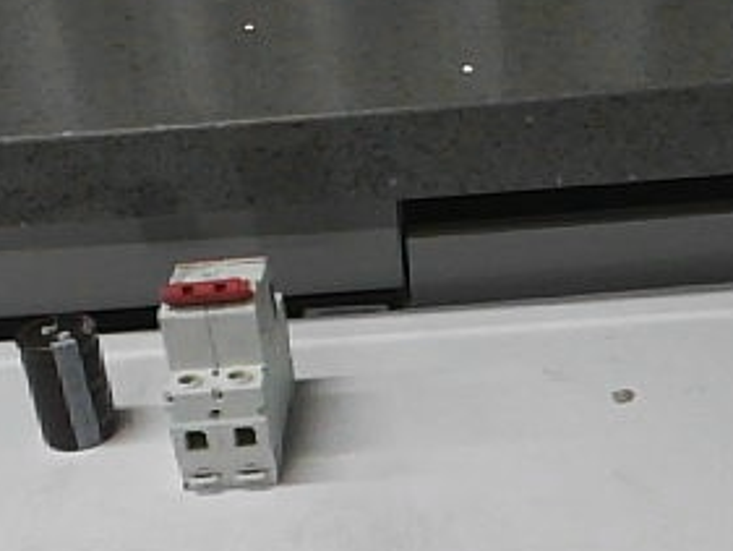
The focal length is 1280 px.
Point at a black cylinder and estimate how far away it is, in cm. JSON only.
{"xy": [63, 364], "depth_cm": 48.5}
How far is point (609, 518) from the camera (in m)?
0.431
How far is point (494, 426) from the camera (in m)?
0.489
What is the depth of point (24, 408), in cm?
53.3
